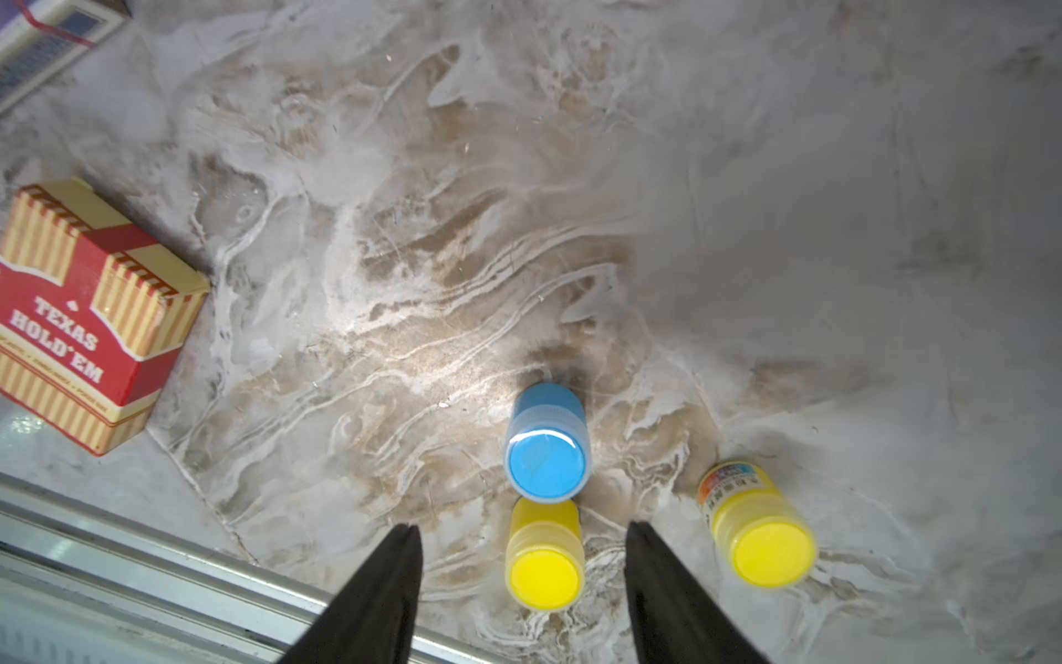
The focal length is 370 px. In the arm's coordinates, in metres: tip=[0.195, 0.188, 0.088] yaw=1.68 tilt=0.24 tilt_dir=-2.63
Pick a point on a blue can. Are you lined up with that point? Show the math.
Blue can: at (546, 460)
Going straight down, the gripper lands at: (537, 445)
Gap right in the picture ≈ 0.003 m
Gap up in the picture ≈ -0.005 m
Picture right, in the arm's axes = (cos(yaw), sin(yaw)) = (cos(1.68), sin(1.68)) = (-0.109, 0.994)
Picture up, in the arm's axes = (-sin(yaw), cos(yaw)) = (-0.994, -0.109)
Move = gap right * picture right + gap up * picture up = 0.003 * (-0.109, 0.994) + (-0.005) * (-0.994, -0.109) = (0.005, 0.004) m
Goal = tip + move = (0.195, 0.188) + (0.005, 0.004) = (0.200, 0.192) m
Distance to move = sqrt(0.005^2 + 0.004^2) = 0.006 m
Lined up (within 0.02 m)? 0.006 < 0.02, so yes
